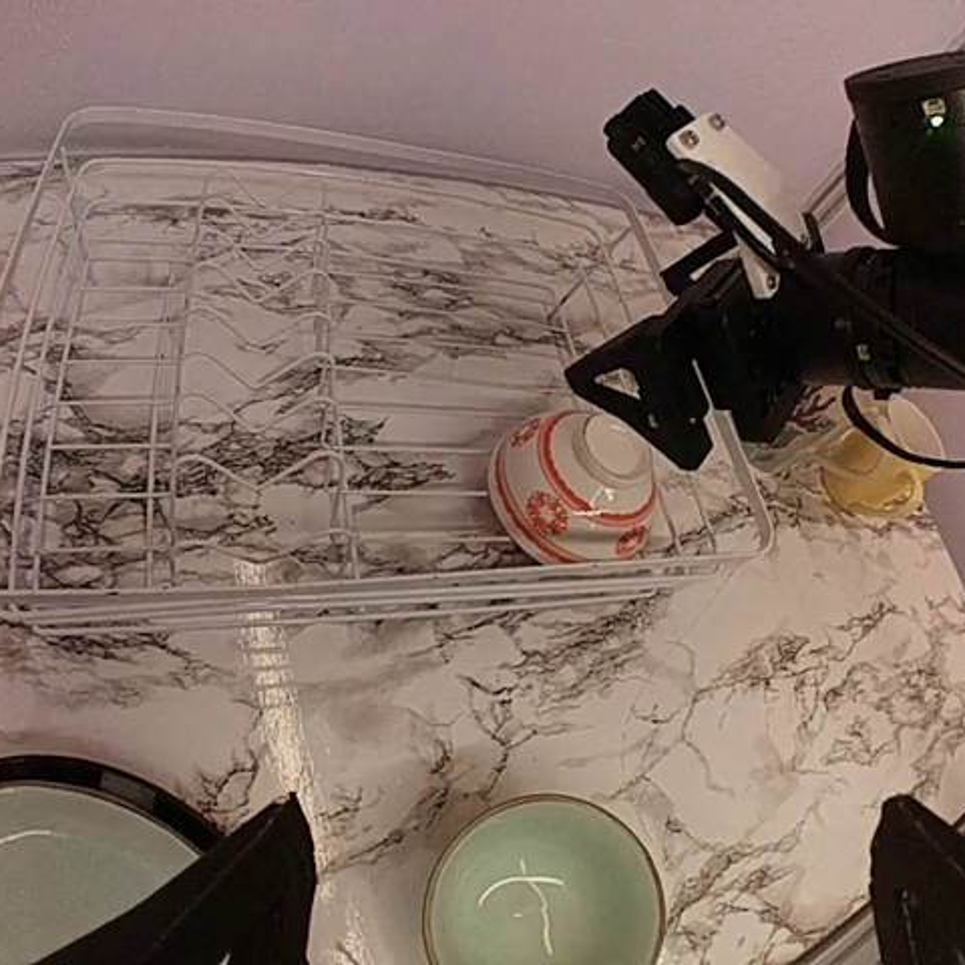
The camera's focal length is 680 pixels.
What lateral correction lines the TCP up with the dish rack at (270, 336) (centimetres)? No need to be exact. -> Something like 21cm left.
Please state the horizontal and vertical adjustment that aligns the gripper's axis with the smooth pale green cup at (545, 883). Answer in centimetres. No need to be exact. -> Move 2cm left and 21cm down.
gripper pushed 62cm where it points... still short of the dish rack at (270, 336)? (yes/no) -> no
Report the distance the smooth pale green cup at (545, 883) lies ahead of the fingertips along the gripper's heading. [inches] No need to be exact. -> Approximately 5in.
